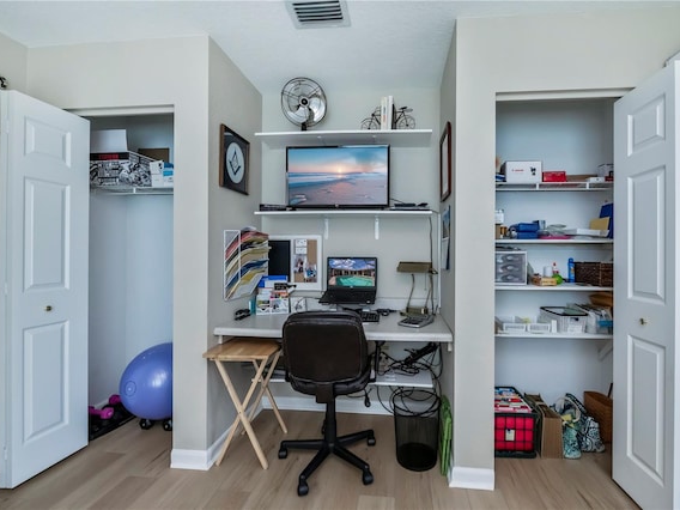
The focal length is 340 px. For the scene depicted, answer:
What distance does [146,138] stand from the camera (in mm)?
3090

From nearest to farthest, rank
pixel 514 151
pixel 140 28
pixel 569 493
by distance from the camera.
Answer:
pixel 569 493, pixel 140 28, pixel 514 151

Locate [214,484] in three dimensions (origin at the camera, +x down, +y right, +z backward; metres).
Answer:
(1.31, -0.71, -1.99)

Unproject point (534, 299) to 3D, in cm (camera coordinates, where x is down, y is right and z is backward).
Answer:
(35, 152, -259)

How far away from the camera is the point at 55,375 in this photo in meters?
2.18

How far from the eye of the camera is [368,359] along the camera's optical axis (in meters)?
2.00

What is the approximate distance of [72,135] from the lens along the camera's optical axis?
228 cm

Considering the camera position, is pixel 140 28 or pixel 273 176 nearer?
pixel 140 28

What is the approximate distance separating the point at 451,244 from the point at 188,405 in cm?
193

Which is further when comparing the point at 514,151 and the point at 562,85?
the point at 514,151

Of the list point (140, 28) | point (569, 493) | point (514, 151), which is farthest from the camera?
point (514, 151)

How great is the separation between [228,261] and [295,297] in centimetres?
70

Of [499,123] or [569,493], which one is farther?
[499,123]

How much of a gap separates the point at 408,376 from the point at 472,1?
2273 millimetres

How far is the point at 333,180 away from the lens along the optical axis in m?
2.65

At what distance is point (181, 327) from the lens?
2200mm

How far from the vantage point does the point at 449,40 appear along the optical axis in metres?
2.17

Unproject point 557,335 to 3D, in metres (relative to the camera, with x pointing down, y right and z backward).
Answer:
(0.53, 1.44, -2.19)

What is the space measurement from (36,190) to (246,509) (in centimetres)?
214

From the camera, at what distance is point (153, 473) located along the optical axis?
2108mm

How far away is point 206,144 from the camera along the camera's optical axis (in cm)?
217

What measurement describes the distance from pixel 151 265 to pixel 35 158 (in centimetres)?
121

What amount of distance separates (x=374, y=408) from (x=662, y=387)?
1908 millimetres
